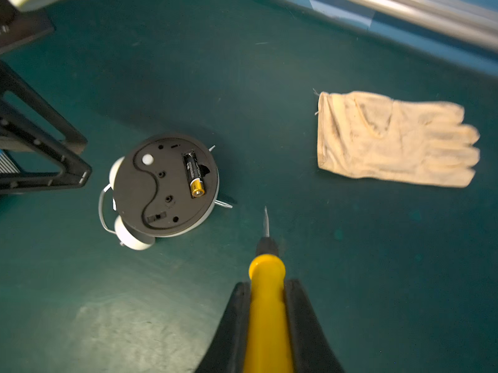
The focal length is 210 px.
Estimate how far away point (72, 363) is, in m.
0.232
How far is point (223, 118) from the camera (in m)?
0.344
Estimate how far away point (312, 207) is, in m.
0.304
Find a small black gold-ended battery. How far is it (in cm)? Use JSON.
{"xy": [194, 175], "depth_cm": 25.5}
